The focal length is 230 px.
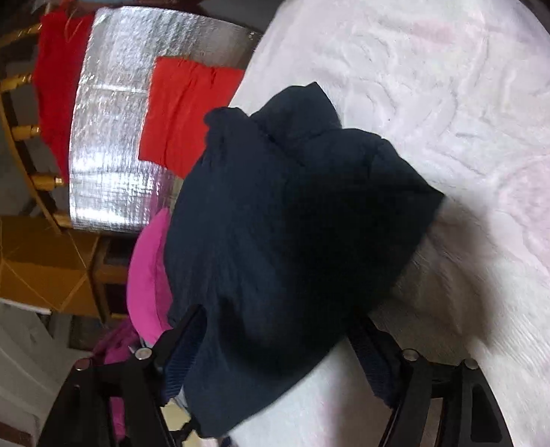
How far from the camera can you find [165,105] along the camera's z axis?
0.662 m

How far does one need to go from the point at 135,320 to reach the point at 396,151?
0.767 m

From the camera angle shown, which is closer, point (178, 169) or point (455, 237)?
point (455, 237)

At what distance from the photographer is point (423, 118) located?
0.341 feet

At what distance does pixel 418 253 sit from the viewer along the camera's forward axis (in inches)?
4.18

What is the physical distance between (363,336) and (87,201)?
46.32 inches

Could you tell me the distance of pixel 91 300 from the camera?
84.9 cm

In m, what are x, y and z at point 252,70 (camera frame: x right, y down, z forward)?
(-0.046, -0.331, 0.418)

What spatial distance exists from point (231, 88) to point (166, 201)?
62.7 cm

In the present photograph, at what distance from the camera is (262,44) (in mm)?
409

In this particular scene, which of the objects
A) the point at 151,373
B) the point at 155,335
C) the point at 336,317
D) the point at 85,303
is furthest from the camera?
the point at 85,303

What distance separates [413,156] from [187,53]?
0.882 m

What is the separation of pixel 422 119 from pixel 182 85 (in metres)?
0.758

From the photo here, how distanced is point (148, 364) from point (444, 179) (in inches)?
6.05

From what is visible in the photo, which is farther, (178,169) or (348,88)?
(178,169)

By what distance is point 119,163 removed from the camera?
0.795m

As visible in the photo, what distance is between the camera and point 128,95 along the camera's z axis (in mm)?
655

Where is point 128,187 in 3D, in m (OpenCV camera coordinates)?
(-0.650, -0.175, 0.875)

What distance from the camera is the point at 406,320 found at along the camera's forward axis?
105 millimetres

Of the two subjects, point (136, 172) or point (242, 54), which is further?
point (136, 172)

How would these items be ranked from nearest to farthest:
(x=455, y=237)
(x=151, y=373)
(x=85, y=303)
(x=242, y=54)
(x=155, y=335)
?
(x=151, y=373) < (x=455, y=237) < (x=155, y=335) < (x=242, y=54) < (x=85, y=303)

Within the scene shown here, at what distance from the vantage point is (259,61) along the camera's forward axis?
1.296 ft

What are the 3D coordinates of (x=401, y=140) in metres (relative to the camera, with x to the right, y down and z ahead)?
(0.076, -0.051, 0.118)
